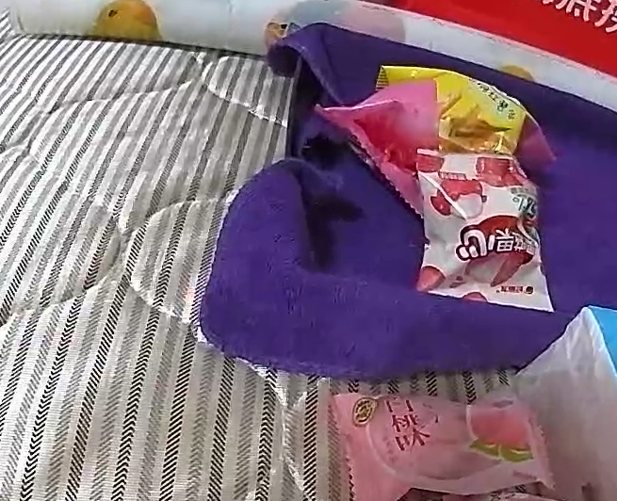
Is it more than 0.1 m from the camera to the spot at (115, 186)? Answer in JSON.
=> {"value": true}
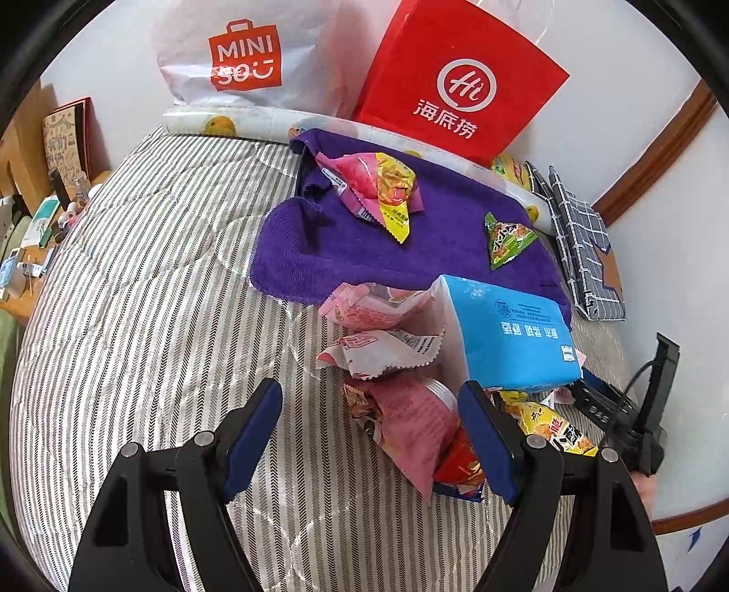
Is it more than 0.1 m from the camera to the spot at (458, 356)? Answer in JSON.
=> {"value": true}
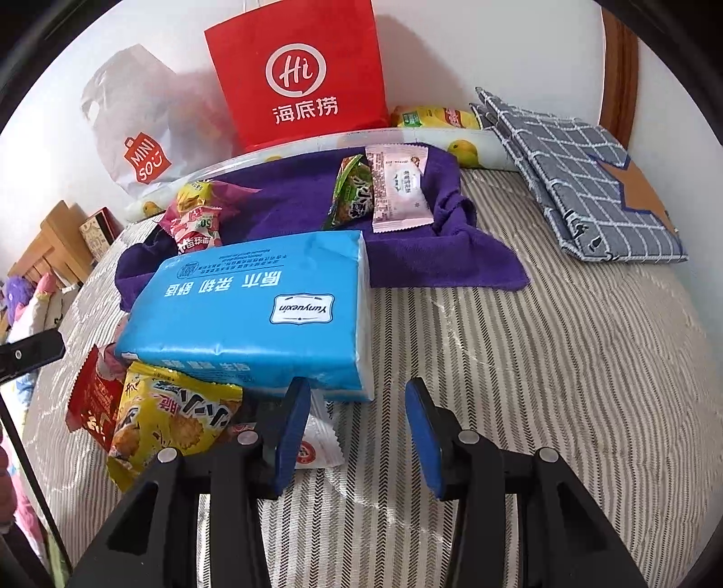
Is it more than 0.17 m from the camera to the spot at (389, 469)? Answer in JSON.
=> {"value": false}
